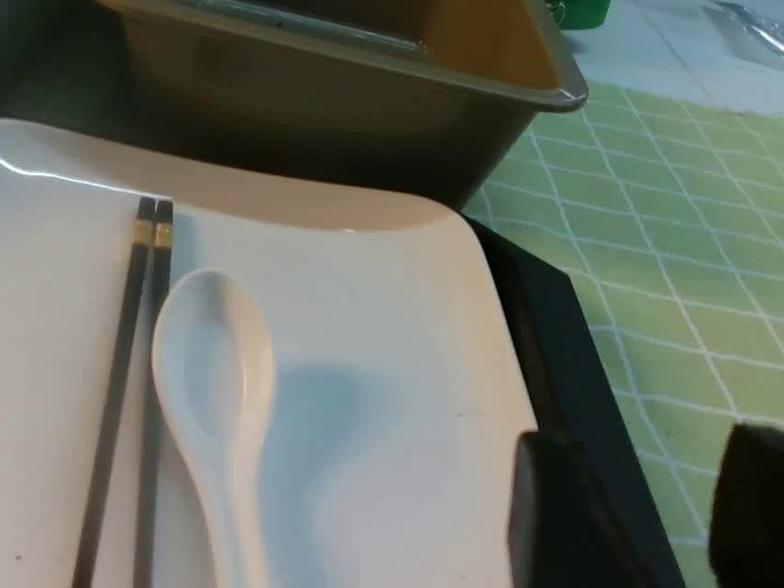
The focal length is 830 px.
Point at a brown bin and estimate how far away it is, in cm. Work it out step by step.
Position in the image: (353, 57)
Opposite edges: (133, 66), (576, 66)
Size in the image = 576 - 133 = 443 px
Physical size ≈ 20.8 cm
Distance = focal length * physical size / size in the image = 830 * 20.8 / 443 = 39.0 cm
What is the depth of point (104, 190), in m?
0.37
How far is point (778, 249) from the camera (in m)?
0.51
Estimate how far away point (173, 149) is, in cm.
41.0
